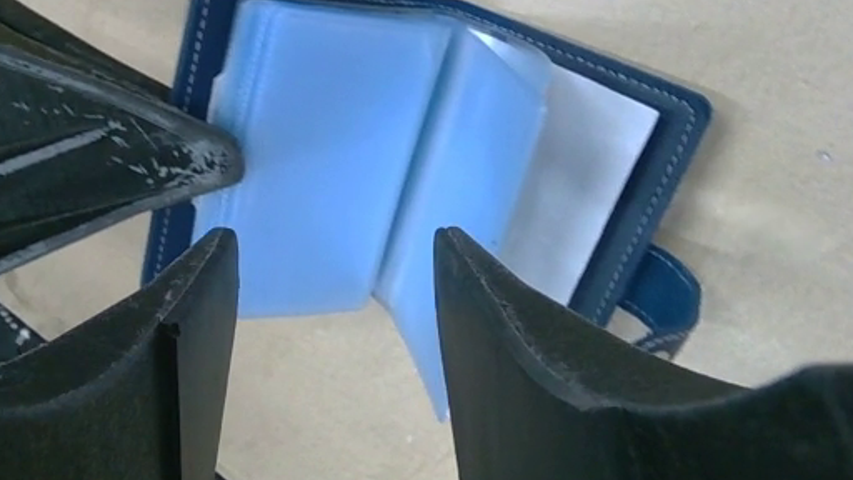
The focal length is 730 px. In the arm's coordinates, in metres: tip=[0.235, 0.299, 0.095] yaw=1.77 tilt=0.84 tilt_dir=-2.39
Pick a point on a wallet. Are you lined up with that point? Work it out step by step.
Wallet: pixel (424, 117)
Going straight down, the gripper lands at: (447, 181)
Error right in the image: about -0.008 m
Error up in the image: about 0.017 m
Image right, in the arm's axes = (cos(yaw), sin(yaw)) = (cos(1.77), sin(1.77)) = (-0.198, 0.980)
Image up, in the arm's axes = (-sin(yaw), cos(yaw)) = (-0.980, -0.198)
Move = error right * image right + error up * image up = -0.008 * (-0.198, 0.980) + 0.017 * (-0.980, -0.198) = (-0.015, -0.011) m
New position = tip + move = (0.235, 0.299) + (-0.015, -0.011) = (0.220, 0.288) m
Distance to move = sqrt((-0.015)^2 + (-0.011)^2) = 0.019 m
Lined up (within 0.02 m)? 0.019 < 0.02, so yes
